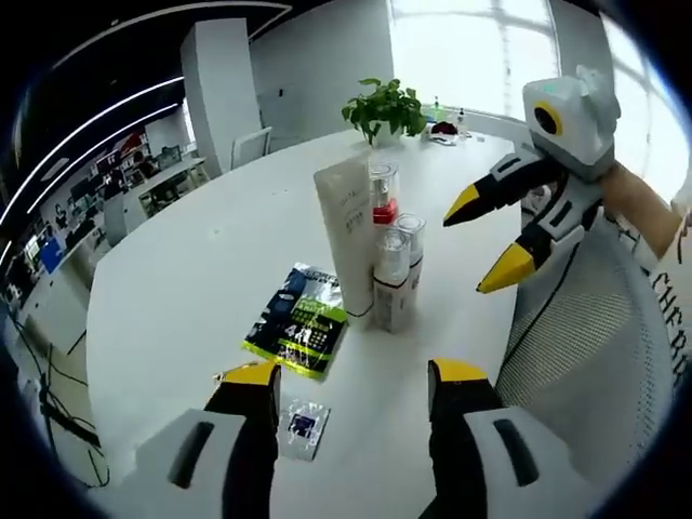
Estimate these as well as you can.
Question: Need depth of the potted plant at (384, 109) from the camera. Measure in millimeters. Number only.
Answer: 788

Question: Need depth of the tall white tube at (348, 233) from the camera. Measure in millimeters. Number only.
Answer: 171

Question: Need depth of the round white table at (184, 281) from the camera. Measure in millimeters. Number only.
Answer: 355

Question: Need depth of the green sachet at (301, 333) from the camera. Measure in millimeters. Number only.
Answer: 260

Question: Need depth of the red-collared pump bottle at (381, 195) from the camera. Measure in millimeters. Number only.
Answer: 205

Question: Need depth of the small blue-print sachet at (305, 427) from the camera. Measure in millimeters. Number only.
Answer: 173

